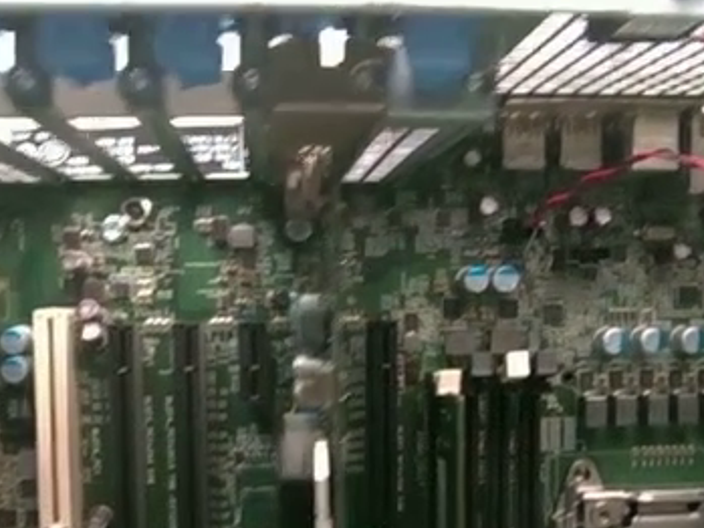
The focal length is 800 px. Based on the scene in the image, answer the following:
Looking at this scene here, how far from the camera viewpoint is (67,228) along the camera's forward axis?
0.812ft

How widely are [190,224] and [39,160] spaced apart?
0.199 feet

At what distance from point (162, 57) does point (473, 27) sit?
0.172 feet

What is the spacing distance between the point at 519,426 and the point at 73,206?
0.159 m

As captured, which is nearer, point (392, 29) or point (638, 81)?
point (392, 29)

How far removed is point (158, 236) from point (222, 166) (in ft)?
0.137

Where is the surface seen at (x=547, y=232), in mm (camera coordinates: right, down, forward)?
(63, -10, 262)

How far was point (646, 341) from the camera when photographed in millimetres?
257

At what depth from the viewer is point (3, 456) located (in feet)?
0.795

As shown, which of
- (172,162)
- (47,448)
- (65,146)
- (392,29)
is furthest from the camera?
(47,448)

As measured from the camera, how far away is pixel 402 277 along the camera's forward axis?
25.9 centimetres

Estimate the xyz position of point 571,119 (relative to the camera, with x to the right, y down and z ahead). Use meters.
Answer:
(0.067, -0.043, 0.248)

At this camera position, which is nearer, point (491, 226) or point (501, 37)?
point (501, 37)

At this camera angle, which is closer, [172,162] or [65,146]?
[65,146]

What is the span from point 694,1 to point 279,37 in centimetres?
6.7

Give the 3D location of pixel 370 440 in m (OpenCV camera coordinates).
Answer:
(0.006, 0.057, 0.253)

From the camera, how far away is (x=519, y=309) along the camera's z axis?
26.2cm

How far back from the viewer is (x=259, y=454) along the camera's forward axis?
0.252 m

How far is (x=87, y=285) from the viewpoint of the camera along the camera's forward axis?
0.812 ft

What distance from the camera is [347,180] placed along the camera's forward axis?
0.243m

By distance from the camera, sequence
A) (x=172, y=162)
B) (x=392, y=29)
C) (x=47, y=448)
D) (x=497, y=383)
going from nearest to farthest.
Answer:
1. (x=392, y=29)
2. (x=172, y=162)
3. (x=47, y=448)
4. (x=497, y=383)

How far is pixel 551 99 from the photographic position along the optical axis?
23.0cm

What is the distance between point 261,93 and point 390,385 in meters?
0.131
